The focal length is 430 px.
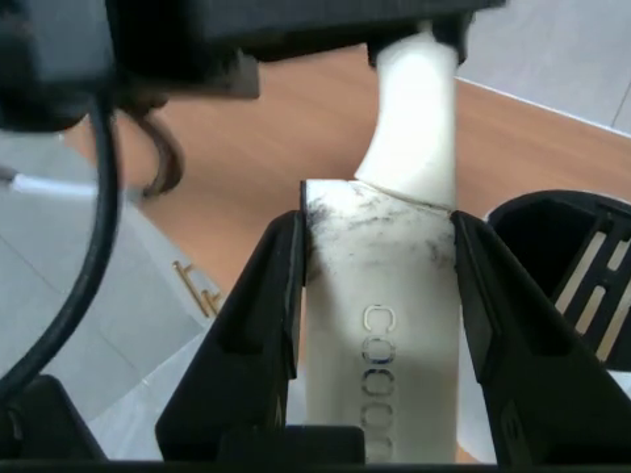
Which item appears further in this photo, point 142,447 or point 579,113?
point 142,447

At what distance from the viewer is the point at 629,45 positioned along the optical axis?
0.560 m

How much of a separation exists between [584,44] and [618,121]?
0.433 ft

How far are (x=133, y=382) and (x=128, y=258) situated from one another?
42.3 cm

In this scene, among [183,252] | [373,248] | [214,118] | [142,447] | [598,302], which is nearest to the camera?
[373,248]

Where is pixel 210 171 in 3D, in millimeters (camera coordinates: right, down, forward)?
(-173, -110, 735)

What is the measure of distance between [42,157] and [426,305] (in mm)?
931

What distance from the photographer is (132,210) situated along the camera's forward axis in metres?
0.742

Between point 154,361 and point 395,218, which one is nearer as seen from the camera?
point 395,218

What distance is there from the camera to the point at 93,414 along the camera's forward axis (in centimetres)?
122.7

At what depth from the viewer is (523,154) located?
2.099 feet

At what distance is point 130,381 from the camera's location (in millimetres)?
1258

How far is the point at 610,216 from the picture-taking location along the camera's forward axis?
0.953 feet

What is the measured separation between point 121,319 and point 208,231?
64.9 centimetres

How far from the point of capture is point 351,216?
0.143m

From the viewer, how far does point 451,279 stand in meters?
0.137

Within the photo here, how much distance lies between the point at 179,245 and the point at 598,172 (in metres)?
0.609

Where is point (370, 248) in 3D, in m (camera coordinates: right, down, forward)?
(0.018, 0.004, 0.140)

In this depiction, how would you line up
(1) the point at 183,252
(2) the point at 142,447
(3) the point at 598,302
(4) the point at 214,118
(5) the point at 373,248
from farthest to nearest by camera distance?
1. (2) the point at 142,447
2. (4) the point at 214,118
3. (1) the point at 183,252
4. (3) the point at 598,302
5. (5) the point at 373,248

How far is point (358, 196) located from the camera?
0.144 meters

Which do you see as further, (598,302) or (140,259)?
(140,259)

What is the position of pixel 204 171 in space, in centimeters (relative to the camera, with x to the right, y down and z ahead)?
(-18.5, -11.0, 73.8)

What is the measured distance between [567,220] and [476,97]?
21.26 inches
